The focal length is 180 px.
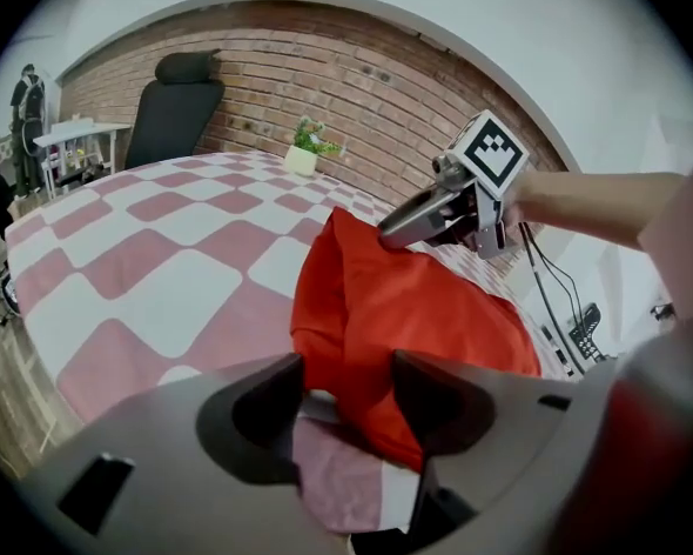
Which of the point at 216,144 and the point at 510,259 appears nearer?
the point at 216,144

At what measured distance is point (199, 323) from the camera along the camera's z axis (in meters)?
0.099

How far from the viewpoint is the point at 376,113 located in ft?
1.641

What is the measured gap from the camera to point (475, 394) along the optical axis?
0.042 meters

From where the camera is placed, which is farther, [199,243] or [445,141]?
[445,141]

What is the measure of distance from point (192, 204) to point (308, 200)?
0.222 metres

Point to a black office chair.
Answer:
[181, 99]

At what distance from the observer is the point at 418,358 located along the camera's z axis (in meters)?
0.078

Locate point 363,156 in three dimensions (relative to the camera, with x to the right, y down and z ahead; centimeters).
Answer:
(6.7, -47.0, 60.3)

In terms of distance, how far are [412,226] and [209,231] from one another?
0.772 ft

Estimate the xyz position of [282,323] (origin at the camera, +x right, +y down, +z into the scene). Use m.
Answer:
(-0.049, 0.036, 0.129)

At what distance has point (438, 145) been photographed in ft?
1.771

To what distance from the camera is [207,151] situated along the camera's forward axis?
593mm

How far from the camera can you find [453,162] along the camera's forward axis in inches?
6.64

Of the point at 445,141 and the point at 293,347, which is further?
the point at 445,141

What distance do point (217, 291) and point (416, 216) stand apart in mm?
212

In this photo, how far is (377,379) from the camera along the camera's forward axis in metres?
0.096

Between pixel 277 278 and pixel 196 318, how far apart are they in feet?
0.253
